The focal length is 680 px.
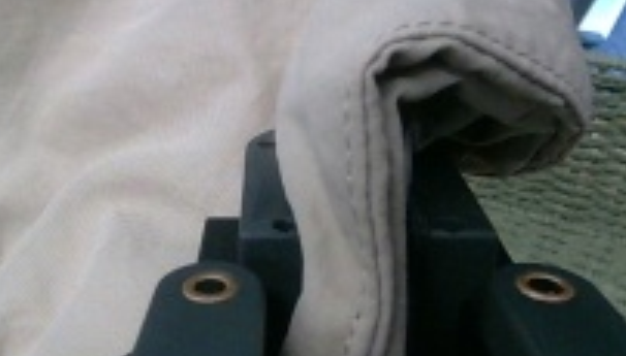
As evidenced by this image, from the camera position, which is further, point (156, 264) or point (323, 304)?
point (156, 264)

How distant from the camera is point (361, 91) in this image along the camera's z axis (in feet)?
0.245

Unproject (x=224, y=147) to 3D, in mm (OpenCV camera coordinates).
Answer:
(-16, -6, 122)

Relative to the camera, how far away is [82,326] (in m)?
0.098

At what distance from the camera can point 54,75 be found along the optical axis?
15.5 centimetres

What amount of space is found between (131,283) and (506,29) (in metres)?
0.065

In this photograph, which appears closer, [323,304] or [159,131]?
[323,304]

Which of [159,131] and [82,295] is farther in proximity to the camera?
[159,131]

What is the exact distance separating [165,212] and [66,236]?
0.020 meters

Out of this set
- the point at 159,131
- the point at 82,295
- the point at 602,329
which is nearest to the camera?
the point at 602,329

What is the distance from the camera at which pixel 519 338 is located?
68 mm

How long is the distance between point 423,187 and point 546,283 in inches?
0.76

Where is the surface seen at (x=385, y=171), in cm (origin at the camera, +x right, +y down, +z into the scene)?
(0.8, -0.1, 7.4)

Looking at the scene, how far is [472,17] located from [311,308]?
3.9 centimetres

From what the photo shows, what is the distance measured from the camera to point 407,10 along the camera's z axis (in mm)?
79

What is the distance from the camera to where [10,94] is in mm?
155

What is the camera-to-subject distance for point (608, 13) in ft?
5.210

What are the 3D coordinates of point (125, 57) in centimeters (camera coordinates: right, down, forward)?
(-4.1, -2.6, 14.2)

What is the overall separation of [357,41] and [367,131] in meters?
0.011

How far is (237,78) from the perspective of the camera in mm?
132

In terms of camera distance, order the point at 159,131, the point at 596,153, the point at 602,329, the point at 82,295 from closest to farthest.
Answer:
the point at 602,329
the point at 82,295
the point at 159,131
the point at 596,153

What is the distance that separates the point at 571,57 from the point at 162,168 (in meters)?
0.071

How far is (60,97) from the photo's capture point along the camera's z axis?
0.487 feet
